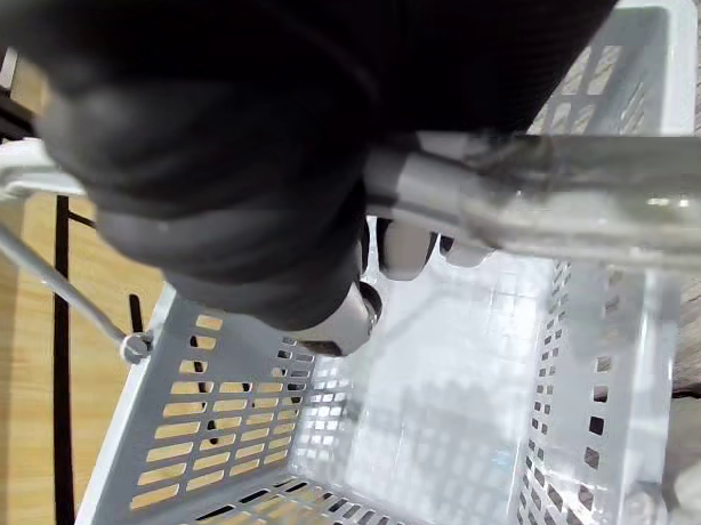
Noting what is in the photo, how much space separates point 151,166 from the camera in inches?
1.66

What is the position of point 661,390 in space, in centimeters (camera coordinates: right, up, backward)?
(11.2, -4.6, -12.3)

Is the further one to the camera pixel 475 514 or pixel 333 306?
pixel 475 514

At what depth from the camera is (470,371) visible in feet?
1.046

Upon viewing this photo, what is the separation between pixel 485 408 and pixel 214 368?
23.7 centimetres

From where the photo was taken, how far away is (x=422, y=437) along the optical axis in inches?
12.80

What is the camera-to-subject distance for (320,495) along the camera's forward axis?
0.327 metres

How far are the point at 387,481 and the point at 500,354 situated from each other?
0.164 m

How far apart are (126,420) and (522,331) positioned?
31.2 centimetres

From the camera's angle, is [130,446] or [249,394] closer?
[130,446]

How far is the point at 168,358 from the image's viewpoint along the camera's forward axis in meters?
0.215

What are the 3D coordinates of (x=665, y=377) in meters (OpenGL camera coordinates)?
(0.113, -0.041, -0.123)

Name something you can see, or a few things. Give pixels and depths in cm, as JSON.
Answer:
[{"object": "basket", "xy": [208, 441], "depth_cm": 25.4}]

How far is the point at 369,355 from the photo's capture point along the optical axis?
35.7 cm

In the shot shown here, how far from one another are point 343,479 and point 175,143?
38.2 cm

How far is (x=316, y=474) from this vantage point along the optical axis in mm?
350

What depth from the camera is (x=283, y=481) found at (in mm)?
339

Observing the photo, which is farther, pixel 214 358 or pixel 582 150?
pixel 214 358
